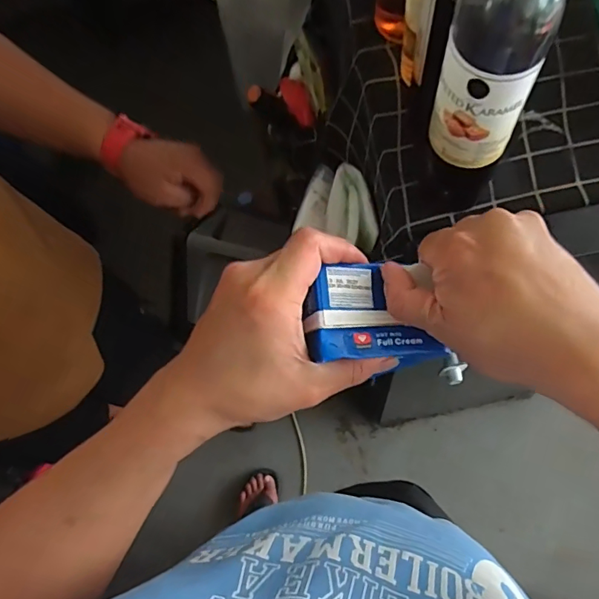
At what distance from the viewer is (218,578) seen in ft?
0.91

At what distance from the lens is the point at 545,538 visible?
50.44 inches

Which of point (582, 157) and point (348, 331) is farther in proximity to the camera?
point (582, 157)

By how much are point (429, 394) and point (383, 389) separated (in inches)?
5.80

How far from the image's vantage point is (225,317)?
276mm

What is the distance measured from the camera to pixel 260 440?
4.732ft

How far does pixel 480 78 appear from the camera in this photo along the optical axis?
0.33m

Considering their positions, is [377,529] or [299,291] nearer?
[299,291]

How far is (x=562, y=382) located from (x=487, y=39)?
214 millimetres

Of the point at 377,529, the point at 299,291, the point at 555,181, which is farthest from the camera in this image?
the point at 555,181

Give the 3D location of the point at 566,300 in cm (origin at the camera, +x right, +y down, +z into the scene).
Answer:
(13.6, 0.2, 23.3)

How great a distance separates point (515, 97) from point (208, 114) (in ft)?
7.44

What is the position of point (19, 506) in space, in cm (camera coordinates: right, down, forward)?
(-18.0, 13.8, 31.7)

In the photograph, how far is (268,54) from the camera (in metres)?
0.80

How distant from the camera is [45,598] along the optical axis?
29.9 centimetres

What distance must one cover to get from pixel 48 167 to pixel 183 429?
1.56 metres

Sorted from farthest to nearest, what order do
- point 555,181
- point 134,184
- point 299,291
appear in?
point 134,184, point 555,181, point 299,291

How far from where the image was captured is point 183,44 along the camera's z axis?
2.25 metres

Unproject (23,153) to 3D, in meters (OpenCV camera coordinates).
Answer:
(-0.755, -0.382, 1.529)

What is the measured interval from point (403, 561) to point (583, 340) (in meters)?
0.21

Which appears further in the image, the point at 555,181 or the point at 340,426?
the point at 340,426

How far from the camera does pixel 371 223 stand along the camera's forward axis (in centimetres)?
56.7

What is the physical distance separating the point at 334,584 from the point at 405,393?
1220mm
